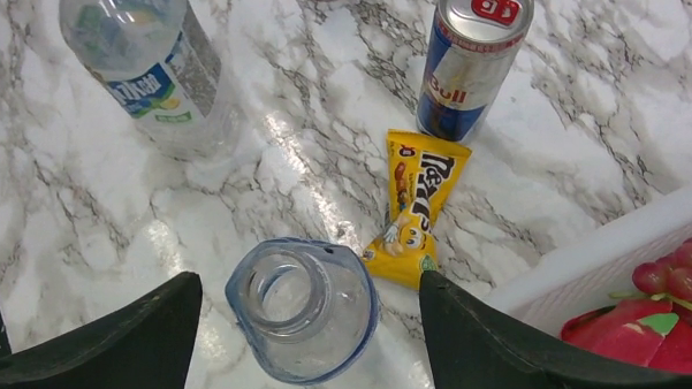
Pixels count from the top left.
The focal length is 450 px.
The gripper backs away from the yellow snack packet by moving to the left.
the depth move for the marble to reach the white fruit basket at column 572, row 279, relative to the camera, is closer
toward the bottle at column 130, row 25, the camera-relative depth direction for the marble: closer
In the photo, the marble appears, relative to the yellow snack packet, more to the left.
To place the yellow snack packet at the white fruit basket at column 572, row 279, the robot would have to move it horizontally to the right in the image.
to line up with the gripper, the bottle should go in the frame to the right.
The vertical direction in the picture that takes the bottle to the white fruit basket at column 572, row 279 is down.
